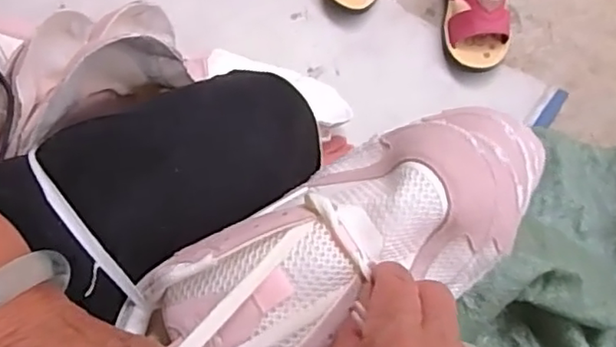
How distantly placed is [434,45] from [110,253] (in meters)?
0.636

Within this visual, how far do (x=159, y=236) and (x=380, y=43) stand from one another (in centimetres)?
59.0

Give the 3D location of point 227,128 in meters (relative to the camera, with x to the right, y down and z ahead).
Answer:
(-0.048, -0.027, 0.356)

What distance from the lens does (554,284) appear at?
0.675 meters

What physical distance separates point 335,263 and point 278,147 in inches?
2.93

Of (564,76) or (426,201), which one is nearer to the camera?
(426,201)

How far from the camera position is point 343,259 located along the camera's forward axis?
1.091 ft

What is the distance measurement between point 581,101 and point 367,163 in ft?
1.906

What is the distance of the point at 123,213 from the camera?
0.336 metres

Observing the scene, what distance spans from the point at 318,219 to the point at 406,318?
0.081m

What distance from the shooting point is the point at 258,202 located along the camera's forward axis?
1.182 feet

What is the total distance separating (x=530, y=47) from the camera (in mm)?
875

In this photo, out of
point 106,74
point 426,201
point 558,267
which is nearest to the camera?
point 426,201

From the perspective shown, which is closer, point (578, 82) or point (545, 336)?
point (545, 336)

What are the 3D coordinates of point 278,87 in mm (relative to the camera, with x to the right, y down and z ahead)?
(-20, -55, 385)

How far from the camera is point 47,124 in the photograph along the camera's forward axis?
0.394 m

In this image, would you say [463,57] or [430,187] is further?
[463,57]

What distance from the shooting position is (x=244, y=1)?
87.3 cm

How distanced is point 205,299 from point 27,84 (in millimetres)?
268

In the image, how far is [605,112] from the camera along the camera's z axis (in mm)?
846

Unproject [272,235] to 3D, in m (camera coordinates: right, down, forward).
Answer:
(-0.020, 0.033, 0.329)

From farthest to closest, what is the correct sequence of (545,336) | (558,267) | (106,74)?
(545,336), (558,267), (106,74)

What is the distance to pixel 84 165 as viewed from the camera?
0.352 meters
